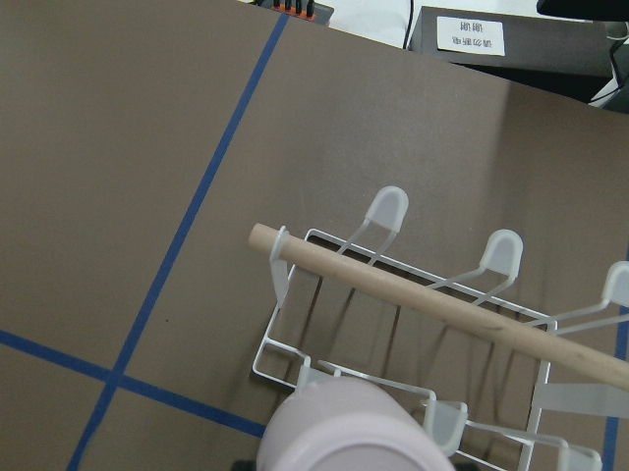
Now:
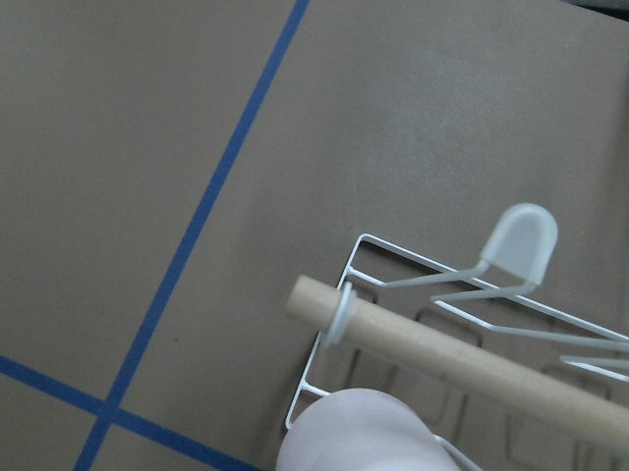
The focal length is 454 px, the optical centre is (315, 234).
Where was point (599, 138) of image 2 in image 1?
[481, 160]
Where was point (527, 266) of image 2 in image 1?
[391, 221]
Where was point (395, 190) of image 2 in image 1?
[333, 202]
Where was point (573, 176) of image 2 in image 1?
[463, 188]
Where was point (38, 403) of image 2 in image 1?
[57, 375]
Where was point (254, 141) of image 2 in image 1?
[225, 170]
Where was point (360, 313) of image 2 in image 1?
[289, 240]
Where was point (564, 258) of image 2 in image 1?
[459, 247]
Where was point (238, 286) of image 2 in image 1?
[215, 277]
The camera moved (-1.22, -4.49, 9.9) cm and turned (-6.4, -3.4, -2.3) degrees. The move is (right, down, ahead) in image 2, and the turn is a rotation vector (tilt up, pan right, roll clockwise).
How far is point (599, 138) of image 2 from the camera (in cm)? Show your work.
Same point in image 1: (481, 160)
Lens distortion: small
With the camera's turn undone = (481, 160) rotated by (6.4, 3.4, 2.3) degrees = (521, 112)
Shift in x = 521 − 599 = -78 px
Pixels from centre = 521 − 315 = 206 px
Depth = (focal length × move right − pixels from centre × move ahead) ÷ shift = (454 × (-1.22) − 206 × 9.9) ÷ (-78) = (-553.88 − 2039.4) ÷ (-78) = -2593.28 ÷ (-78) = 33.2 cm
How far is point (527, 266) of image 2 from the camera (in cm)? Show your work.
Same point in image 1: (391, 221)
Lens distortion: small
With the camera's turn undone = (391, 221) rotated by (6.4, 3.4, 2.3) degrees = (421, 173)
Shift in x = 421 − 527 = -106 px
Pixels from centre = 421 − 315 = 106 px
Depth = (focal length × move right − pixels from centre × move ahead) ÷ shift = (454 × (-1.22) − 106 × 9.9) ÷ (-106) = (-553.88 − 1049.4) ÷ (-106) = -1603.28 ÷ (-106) = 15.1 cm
